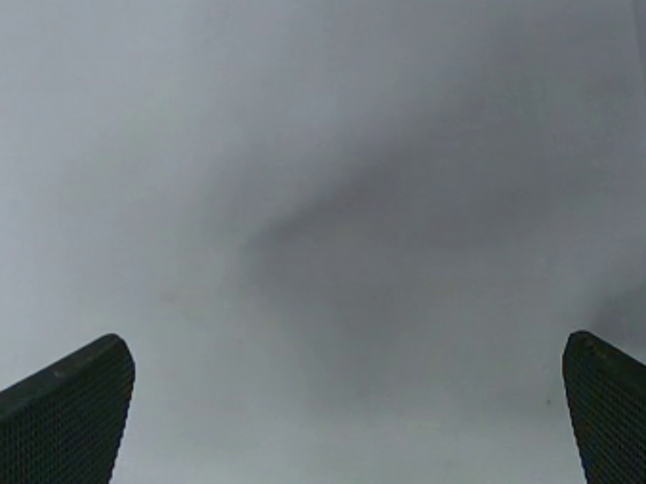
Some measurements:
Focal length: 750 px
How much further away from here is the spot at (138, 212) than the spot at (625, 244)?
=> 34 millimetres.
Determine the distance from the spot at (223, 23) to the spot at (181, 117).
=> 23 millimetres.
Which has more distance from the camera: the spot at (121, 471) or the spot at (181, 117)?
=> The spot at (121, 471).
